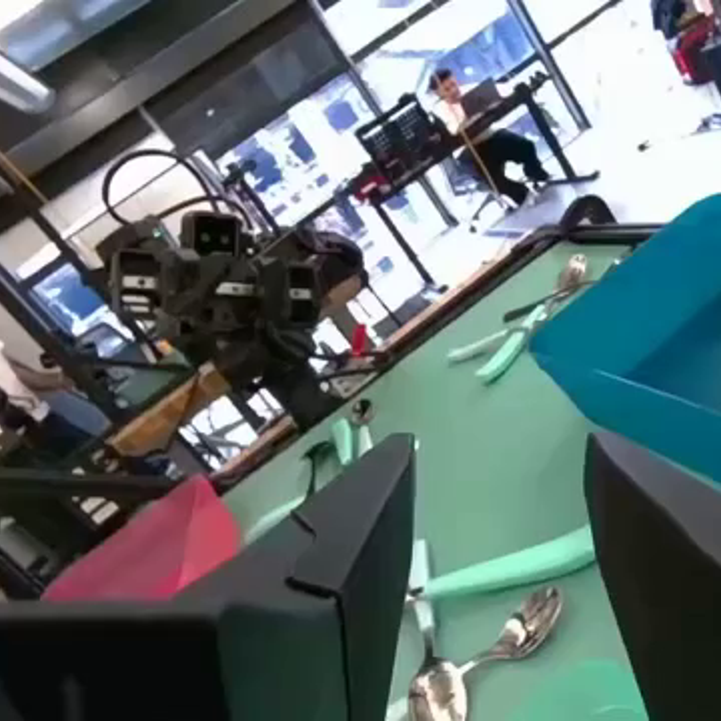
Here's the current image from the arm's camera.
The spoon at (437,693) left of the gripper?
Yes

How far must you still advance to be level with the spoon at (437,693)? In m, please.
0.139 m

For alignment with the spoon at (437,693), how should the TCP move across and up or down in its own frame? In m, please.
Left: 0.019 m, down: 0.203 m

